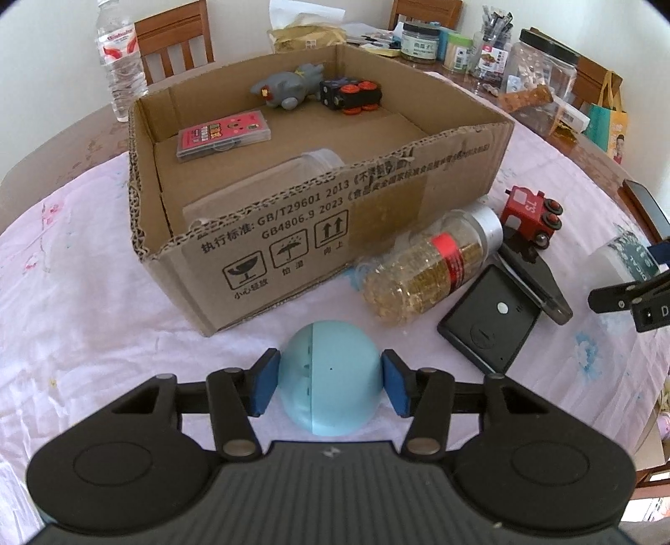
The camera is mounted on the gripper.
> If objects were handed over in order from the top of the image to the bottom, which of the gold-filled jar or the grey plush would be handed over first?
A) the gold-filled jar B) the grey plush
B)
> In a camera coordinate system whose z axis points into the scene, would the gold-filled jar sit at a lower z than the grey plush?
A) no B) yes
B)
> If a robot sorting these two by position mixed up its rule and ordered them right-to-left instead of left-to-right, which comes first, the grey plush or the gold-filled jar?
A) the gold-filled jar B) the grey plush
A)
